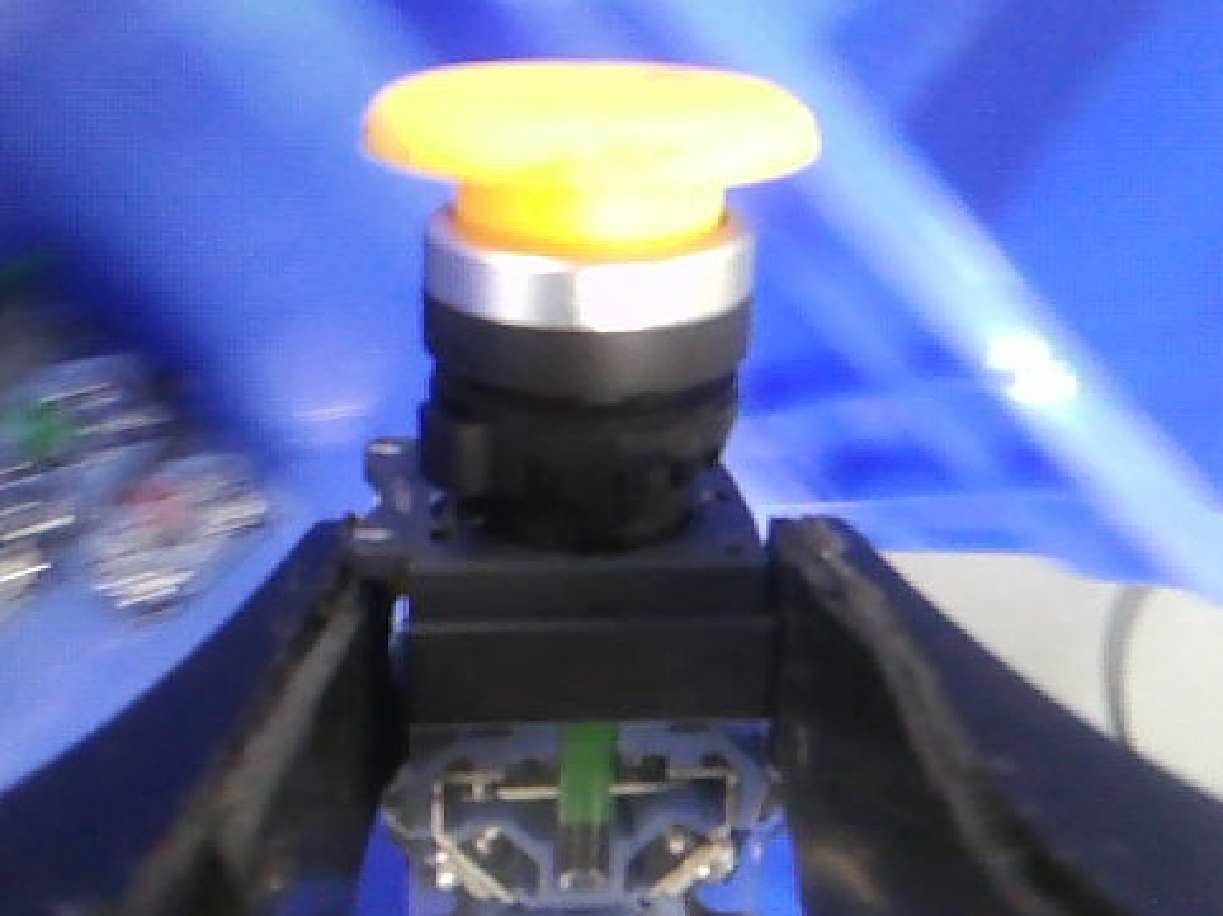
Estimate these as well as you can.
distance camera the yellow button 0.091 m
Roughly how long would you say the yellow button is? 0.035 m
